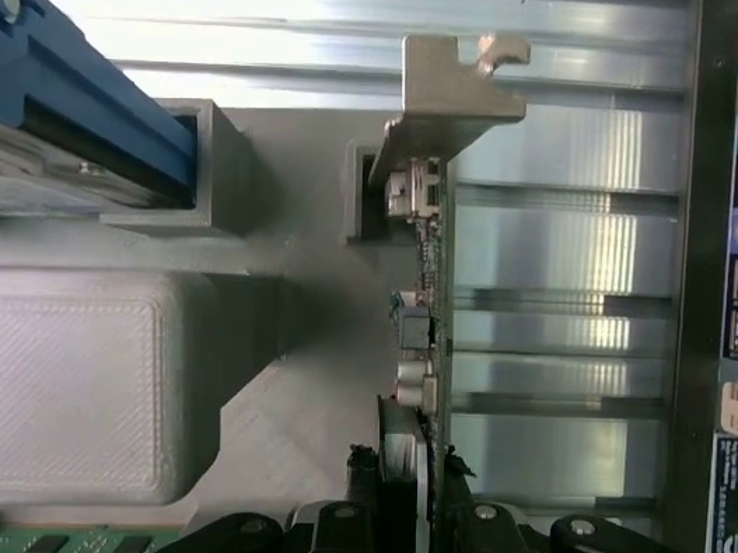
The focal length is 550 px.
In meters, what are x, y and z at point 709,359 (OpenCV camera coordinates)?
(0.121, 0.029, 0.191)

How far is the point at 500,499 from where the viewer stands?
0.681ft

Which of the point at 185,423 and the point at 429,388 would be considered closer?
the point at 185,423

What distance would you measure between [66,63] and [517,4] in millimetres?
169

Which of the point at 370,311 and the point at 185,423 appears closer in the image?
the point at 185,423

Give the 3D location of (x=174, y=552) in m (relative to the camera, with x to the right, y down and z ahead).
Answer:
(-0.032, 0.046, 0.090)

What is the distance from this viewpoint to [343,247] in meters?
0.202

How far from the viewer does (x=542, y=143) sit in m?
0.208

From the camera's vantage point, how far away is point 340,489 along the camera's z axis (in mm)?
202

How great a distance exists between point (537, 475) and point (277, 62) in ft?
0.607

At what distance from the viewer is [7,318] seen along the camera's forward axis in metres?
0.061

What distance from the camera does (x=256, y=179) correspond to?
7.94 inches

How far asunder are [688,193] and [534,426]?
10.1cm

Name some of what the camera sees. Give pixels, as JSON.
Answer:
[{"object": "gpu", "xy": [425, 282]}]

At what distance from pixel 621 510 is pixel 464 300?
10.3cm

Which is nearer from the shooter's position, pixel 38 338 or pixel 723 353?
pixel 38 338

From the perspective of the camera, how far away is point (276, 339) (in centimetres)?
19.8

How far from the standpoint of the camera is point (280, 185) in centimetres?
20.2
